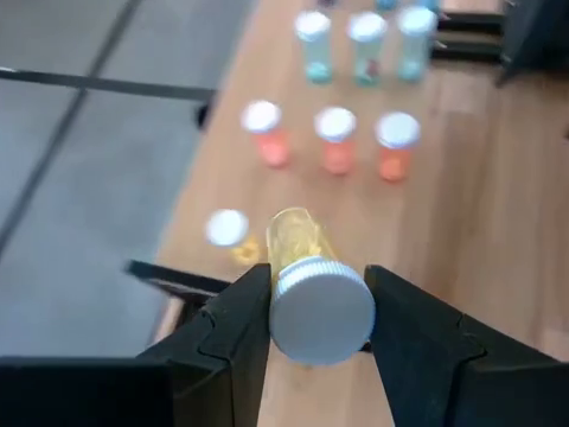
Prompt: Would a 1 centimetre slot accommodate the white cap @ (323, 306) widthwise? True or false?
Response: false

